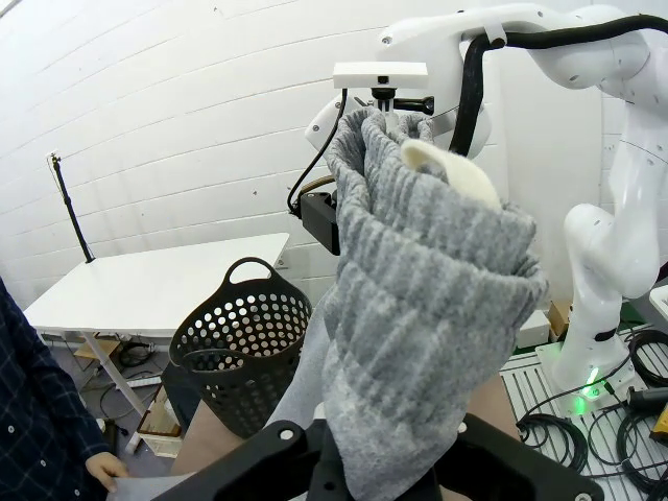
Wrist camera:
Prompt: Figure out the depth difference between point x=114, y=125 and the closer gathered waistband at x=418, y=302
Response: Just about 5.0 ft.

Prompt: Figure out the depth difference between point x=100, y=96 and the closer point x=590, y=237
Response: Just about 3.2 ft.

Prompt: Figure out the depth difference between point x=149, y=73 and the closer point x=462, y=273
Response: Just about 4.7 ft.

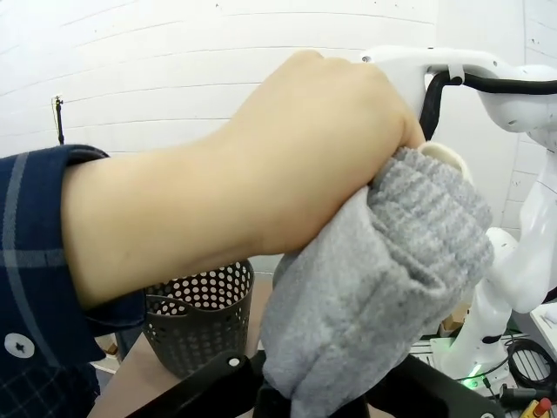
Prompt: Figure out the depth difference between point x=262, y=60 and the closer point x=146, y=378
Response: Just about 3.1 ft.

